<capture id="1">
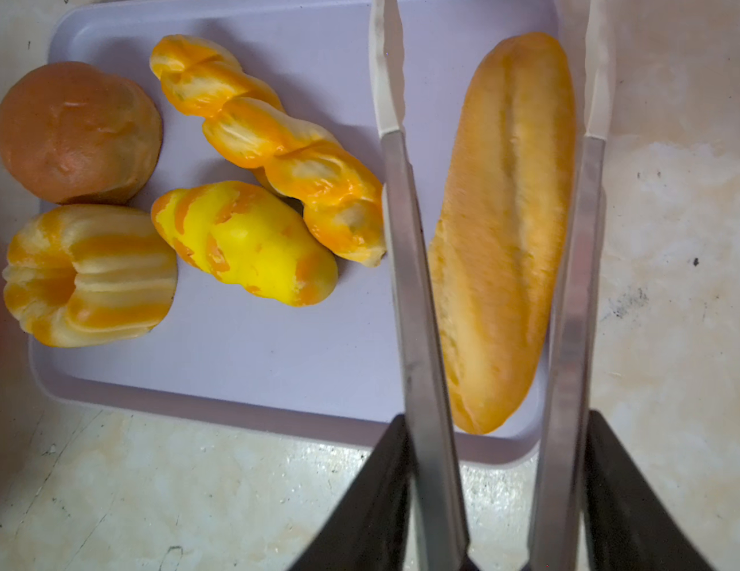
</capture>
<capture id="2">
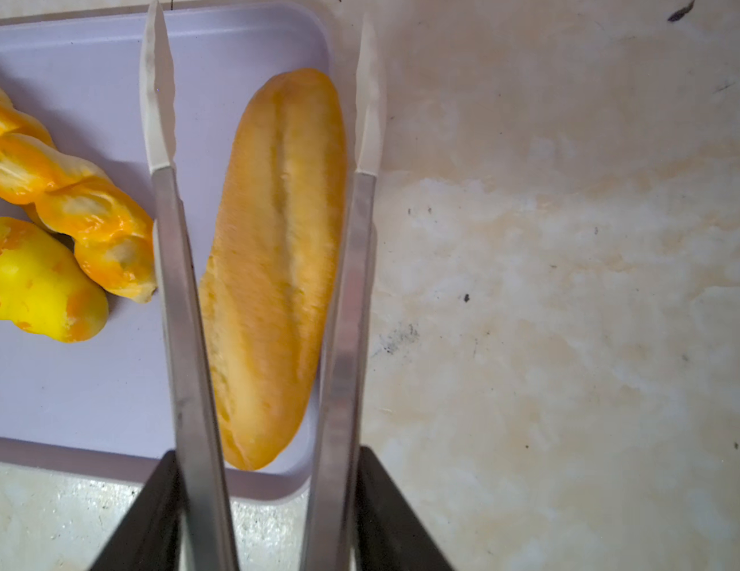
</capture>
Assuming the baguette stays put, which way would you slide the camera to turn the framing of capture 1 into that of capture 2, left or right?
right
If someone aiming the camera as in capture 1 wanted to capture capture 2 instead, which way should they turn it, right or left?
right
